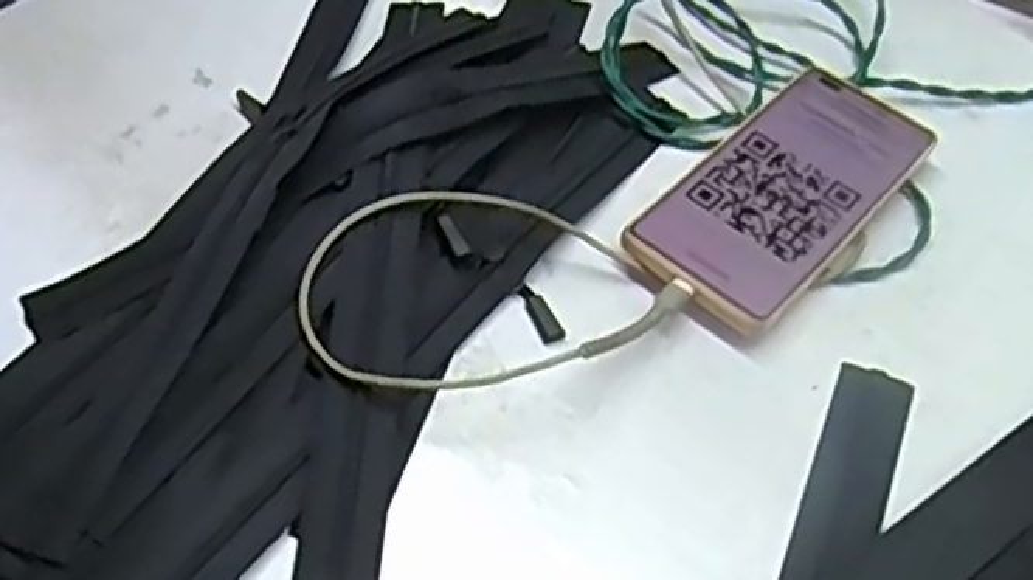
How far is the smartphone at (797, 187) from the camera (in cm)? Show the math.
Edge pixels: (889, 105), (694, 300)
True span across the view ≈ 13.1 cm
Span in the image = √((889 − 694)² + (300 − 105)²) = 276 px
Focal length ≈ 1060 px
Distance = focal length × true span ÷ span in the image = 1060 × 13.1 ÷ 276 = 50.3 cm
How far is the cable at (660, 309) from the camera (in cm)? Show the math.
Edge pixels: (297, 289), (692, 289)
True span across the view ≈ 16.7 cm
Span in the image = 692 − 297 = 395 px
Distance = focal length × true span ÷ span in the image = 1060 × 16.7 ÷ 395 = 44.8 cm
